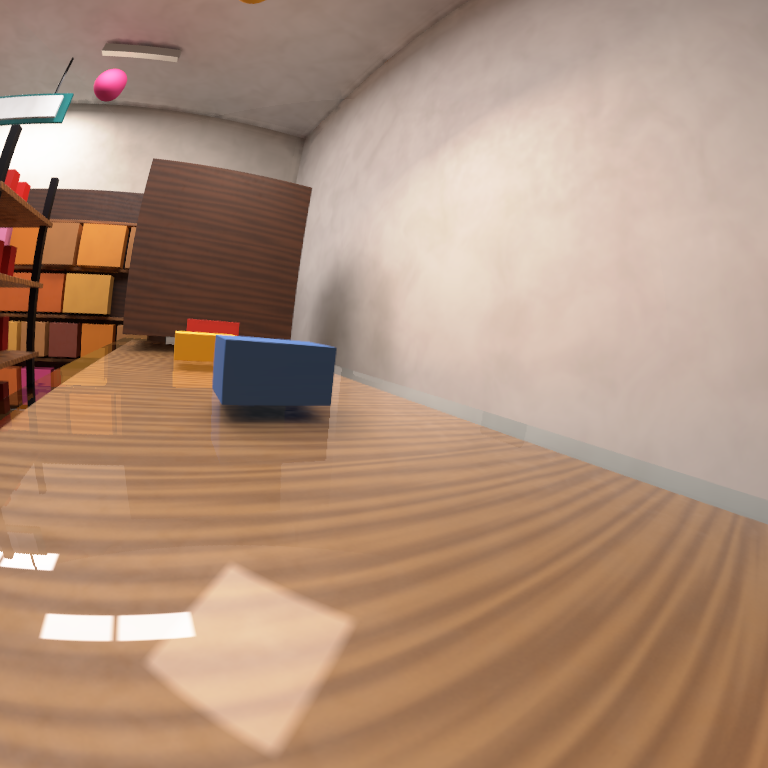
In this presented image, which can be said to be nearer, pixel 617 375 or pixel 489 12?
pixel 617 375

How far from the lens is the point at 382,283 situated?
8.558ft

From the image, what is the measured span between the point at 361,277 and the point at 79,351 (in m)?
3.04

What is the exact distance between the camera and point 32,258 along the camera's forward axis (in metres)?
2.29

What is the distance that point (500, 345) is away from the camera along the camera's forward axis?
170.6 cm

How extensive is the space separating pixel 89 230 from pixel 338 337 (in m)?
2.84

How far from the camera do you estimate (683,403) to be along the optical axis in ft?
3.18

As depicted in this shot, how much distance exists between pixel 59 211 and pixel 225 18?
2.56 metres

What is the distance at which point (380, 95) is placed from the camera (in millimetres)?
2753

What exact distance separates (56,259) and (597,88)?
14.649ft

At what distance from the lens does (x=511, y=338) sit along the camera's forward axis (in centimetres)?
165.0

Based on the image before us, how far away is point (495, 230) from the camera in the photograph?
67.72 inches

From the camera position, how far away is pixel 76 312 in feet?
8.73

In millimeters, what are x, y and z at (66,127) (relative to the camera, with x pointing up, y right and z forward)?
(3403, -4212, 2616)

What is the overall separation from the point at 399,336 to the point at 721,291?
1.90m

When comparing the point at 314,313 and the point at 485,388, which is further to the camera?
the point at 314,313

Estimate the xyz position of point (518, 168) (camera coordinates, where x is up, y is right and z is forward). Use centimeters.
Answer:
(111.2, 69.4, 156.5)

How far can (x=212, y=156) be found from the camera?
3.91 m

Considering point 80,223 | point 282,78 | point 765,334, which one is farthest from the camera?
point 282,78

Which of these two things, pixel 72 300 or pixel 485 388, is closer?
pixel 485 388

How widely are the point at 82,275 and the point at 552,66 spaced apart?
4.17 metres

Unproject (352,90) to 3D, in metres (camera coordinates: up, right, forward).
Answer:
(3.424, -0.367, 3.275)

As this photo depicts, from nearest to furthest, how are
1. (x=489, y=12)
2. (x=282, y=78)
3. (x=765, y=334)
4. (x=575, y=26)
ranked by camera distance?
(x=765, y=334)
(x=575, y=26)
(x=489, y=12)
(x=282, y=78)
